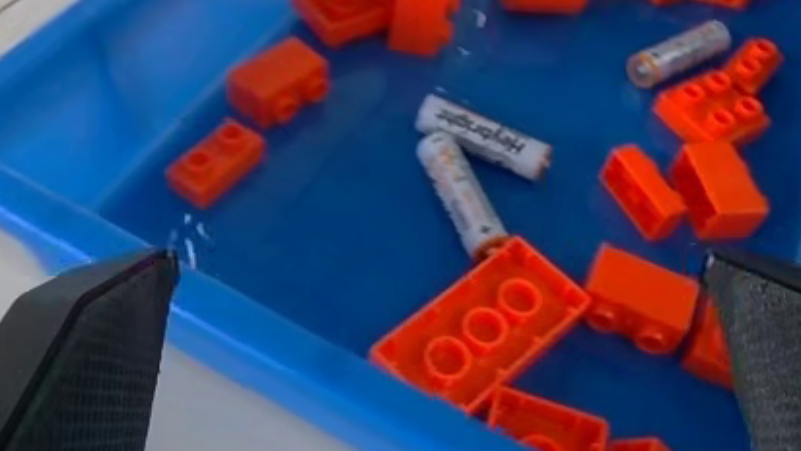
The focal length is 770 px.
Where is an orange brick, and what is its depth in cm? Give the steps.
Pixel: (222, 160)
Edges: (179, 194), (254, 131)
Span in the image = sqrt((254 - 179)^2 + (194 - 131)^2) = 98 px
Real span ≈ 3.1 cm
Distance = focal length * real span / span in the image = 770 * 3.1 / 98 = 24.4 cm
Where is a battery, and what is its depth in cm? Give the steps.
Pixel: (485, 137)
Edges: (419, 109), (547, 165)
Span in the image = sqrt((547 - 419)^2 + (165 - 109)^2) = 140 px
Real span ≈ 4.6 cm
Distance = focal length * real span / span in the image = 770 * 4.6 / 140 = 25.3 cm
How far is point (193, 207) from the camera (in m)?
0.234
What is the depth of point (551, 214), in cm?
24.7
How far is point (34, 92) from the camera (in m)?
0.193
